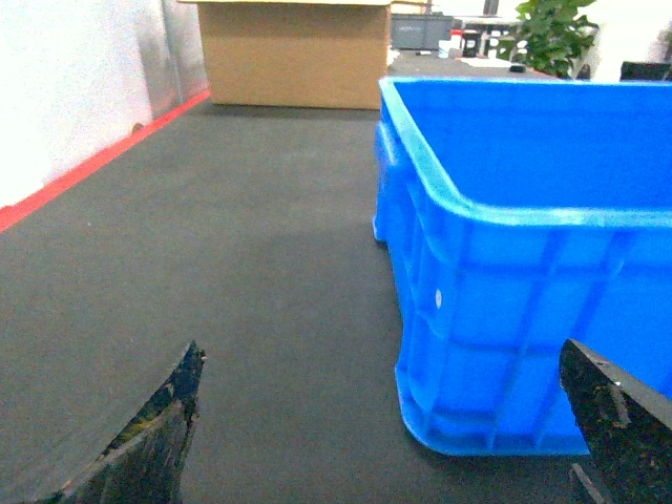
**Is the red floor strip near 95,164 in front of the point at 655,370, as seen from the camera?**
nope

